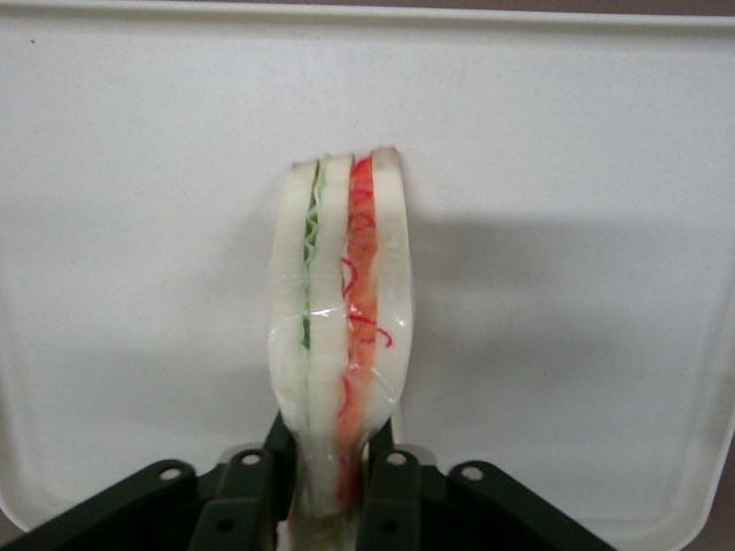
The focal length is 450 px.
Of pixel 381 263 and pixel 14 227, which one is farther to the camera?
pixel 14 227

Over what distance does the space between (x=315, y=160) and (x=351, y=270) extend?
6.5cm

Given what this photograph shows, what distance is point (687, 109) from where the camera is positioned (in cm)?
18.7

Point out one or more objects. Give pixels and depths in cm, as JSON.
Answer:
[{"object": "tray", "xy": [573, 230], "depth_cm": 20.2}, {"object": "sandwich", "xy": [343, 310], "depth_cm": 14.8}]

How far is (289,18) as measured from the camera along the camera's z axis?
0.179 m

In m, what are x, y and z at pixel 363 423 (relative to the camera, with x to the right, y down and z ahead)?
(-0.002, 0.042, 0.132)

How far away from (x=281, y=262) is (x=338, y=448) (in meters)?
0.067

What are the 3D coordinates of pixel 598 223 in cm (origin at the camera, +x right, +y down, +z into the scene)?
(10.3, -2.6, 20.1)

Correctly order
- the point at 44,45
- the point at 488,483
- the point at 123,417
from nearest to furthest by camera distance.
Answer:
the point at 488,483
the point at 44,45
the point at 123,417

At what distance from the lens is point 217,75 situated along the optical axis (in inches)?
7.32

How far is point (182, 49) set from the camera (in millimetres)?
183

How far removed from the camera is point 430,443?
23.5 centimetres

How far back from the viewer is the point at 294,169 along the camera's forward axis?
0.194m

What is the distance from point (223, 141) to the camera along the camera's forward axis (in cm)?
19.4

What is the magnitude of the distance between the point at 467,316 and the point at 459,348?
17mm

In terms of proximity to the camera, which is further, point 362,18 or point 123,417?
point 123,417

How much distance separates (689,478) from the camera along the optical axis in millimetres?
238

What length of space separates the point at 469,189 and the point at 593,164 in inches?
2.15
